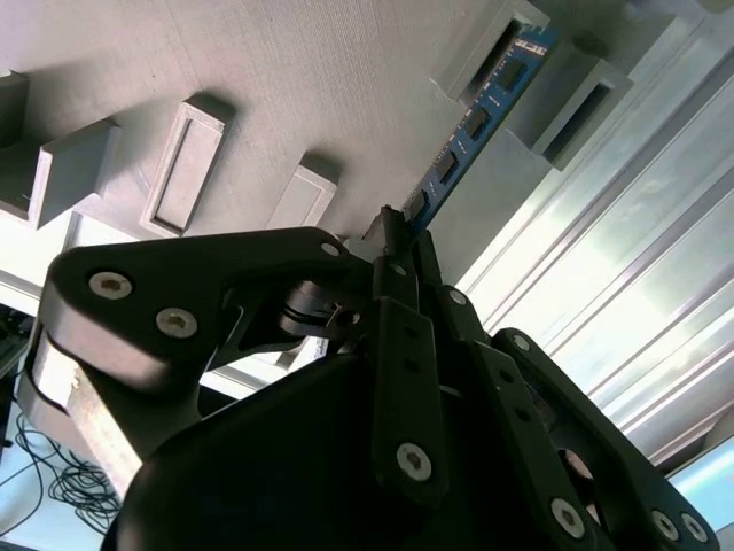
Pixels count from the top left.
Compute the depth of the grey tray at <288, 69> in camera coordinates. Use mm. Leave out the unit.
166
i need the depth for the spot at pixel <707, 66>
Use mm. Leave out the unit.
168
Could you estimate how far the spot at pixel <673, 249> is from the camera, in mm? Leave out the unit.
209
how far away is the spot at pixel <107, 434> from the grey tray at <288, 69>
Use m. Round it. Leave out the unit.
0.14
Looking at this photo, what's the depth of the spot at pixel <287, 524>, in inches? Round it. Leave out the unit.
2
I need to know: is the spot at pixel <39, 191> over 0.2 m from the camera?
No.
